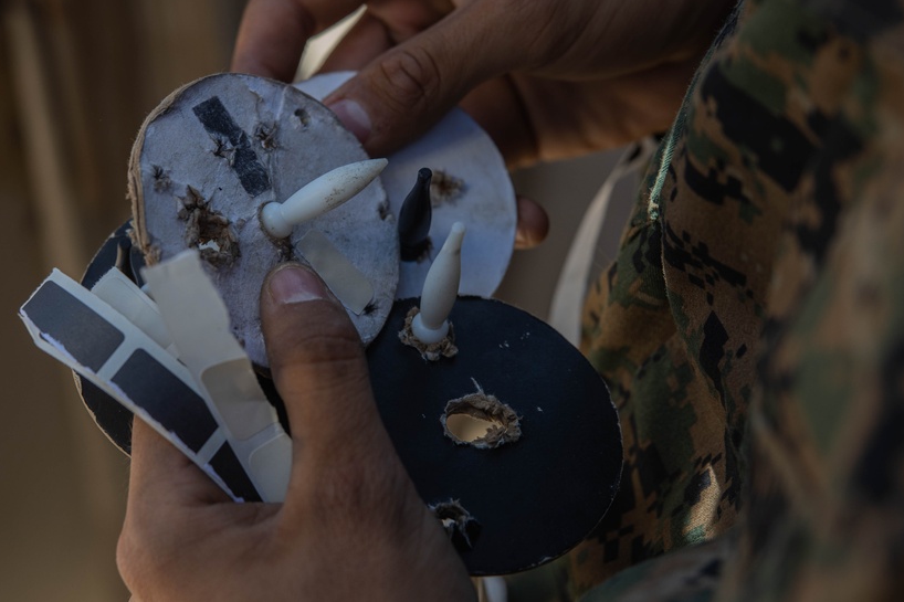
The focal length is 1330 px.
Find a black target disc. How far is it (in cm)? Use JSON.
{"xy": [523, 470], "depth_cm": 34.1}
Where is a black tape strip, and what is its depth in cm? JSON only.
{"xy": [166, 399], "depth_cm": 31.5}
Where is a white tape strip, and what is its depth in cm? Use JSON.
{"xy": [222, 369], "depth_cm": 31.1}
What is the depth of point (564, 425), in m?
0.35
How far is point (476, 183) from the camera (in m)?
0.41
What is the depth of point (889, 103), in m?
0.24
